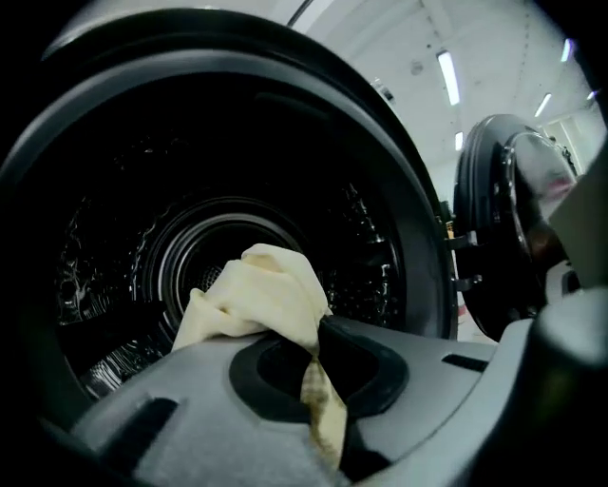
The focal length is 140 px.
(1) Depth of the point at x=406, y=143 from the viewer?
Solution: Somewhere near 13.5 centimetres.
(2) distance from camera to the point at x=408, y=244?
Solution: Estimated at 20.2 centimetres.
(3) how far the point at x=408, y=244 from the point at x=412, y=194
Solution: Just about 8.8 centimetres.
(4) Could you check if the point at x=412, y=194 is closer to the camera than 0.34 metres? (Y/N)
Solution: Y
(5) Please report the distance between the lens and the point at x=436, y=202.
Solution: 16.5 centimetres from the camera.
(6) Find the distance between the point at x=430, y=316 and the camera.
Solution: The point at x=430, y=316 sits about 17.3 centimetres away.
